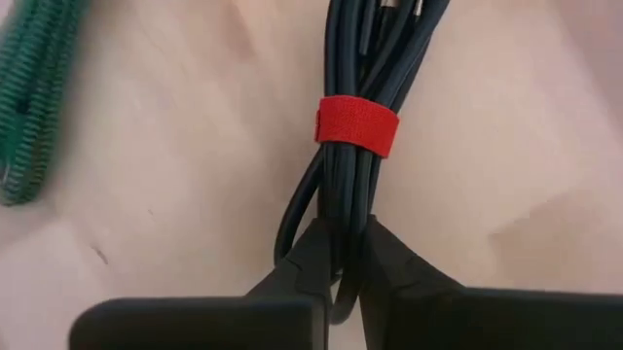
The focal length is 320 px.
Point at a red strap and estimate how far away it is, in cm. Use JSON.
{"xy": [355, 122], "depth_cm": 8.8}
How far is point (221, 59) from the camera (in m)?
0.12
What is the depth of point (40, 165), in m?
0.11
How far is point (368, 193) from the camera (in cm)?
9.3
